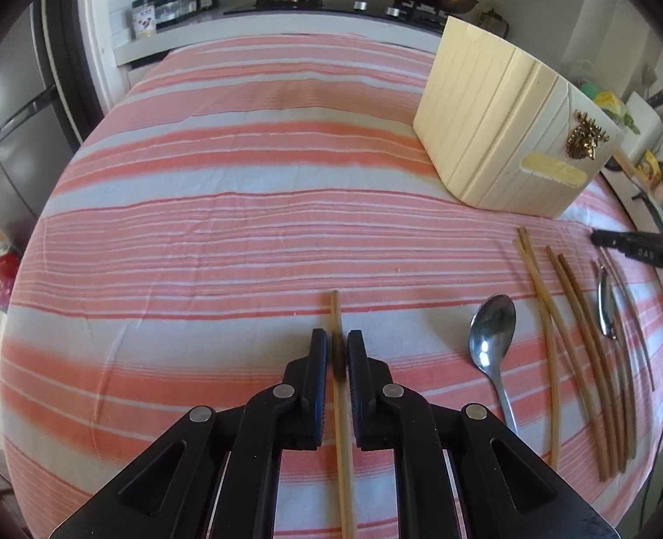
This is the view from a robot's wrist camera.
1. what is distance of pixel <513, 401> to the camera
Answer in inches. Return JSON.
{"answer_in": 4.5}
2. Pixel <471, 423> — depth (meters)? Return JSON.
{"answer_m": 0.061}
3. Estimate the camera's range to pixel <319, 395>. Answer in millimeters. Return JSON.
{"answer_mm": 79}
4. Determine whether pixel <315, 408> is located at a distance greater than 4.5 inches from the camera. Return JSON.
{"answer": false}
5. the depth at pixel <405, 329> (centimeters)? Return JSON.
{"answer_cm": 13.0}
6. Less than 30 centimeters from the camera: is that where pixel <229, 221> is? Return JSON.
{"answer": true}
